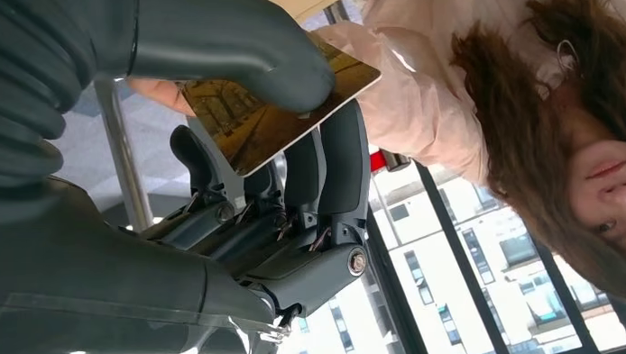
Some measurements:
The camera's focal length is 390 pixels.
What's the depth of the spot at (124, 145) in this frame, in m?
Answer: 1.43 m.
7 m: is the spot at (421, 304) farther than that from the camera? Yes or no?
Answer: No.
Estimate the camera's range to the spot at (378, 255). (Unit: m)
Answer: 3.71 m.
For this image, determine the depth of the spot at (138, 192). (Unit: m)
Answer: 1.37 m.
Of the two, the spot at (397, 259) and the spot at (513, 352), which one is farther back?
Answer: The spot at (397, 259).
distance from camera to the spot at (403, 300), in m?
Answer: 3.51 m.
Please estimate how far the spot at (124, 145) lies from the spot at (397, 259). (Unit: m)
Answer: 2.84 m.
